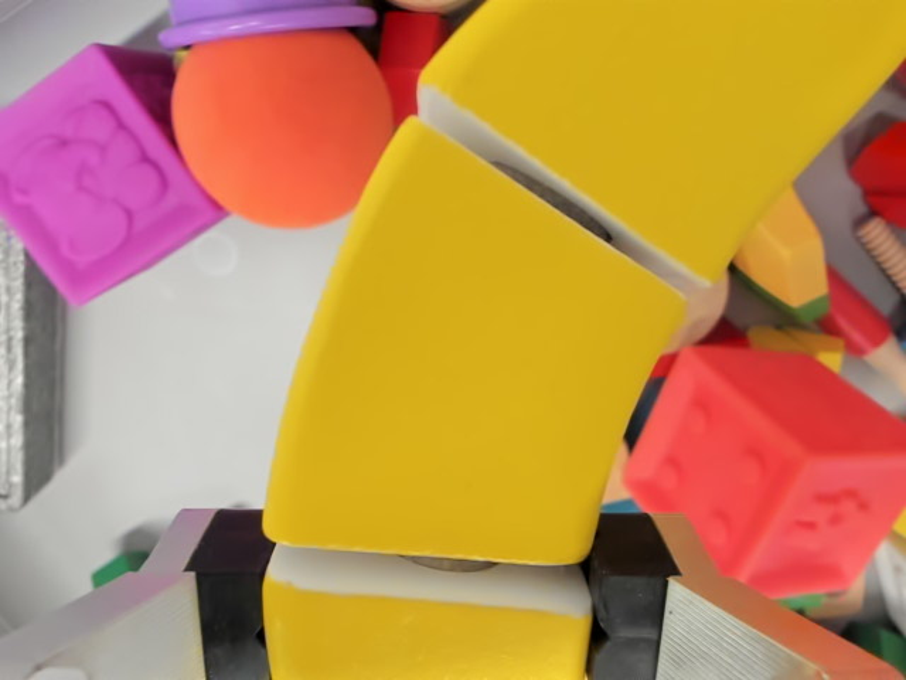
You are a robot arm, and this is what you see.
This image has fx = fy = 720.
Which would a tape measure from the camera show a bigger reading for, the orange ball at (281, 126) or the segmented yellow banana toy at (480, 356)?
the orange ball
To bring the orange ball at (281, 126) toward the red cube at (772, 462), should the gripper drag it rightward in the image?
yes
If the orange ball at (281, 126) is struck on the side facing away from the red cube at (772, 462), which way does it get knocked from the camera's view, left or right?
right
If someone blew on the magenta cube at (91, 170) from the side facing the middle of the photo, which way would it drift in the image, left or right?
left
Asked which side of the segmented yellow banana toy at (480, 356) the magenta cube at (91, 170) is on, which answer would be a lie, left or right?
right
